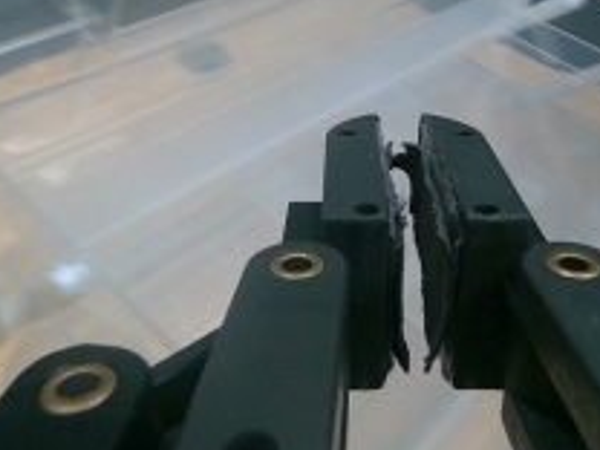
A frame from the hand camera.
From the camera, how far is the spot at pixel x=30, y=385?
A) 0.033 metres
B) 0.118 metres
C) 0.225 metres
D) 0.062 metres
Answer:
D) 0.062 metres
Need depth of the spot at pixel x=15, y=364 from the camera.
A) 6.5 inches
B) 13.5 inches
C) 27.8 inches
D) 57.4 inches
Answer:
B) 13.5 inches
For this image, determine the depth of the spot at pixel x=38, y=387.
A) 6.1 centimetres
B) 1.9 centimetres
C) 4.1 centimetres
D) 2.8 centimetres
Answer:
A) 6.1 centimetres
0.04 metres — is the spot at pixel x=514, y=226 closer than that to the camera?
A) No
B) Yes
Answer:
A) No
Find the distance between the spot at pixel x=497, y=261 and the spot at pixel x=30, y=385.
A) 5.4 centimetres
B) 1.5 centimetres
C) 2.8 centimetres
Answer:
A) 5.4 centimetres
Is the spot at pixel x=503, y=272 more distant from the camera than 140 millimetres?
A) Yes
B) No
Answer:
B) No
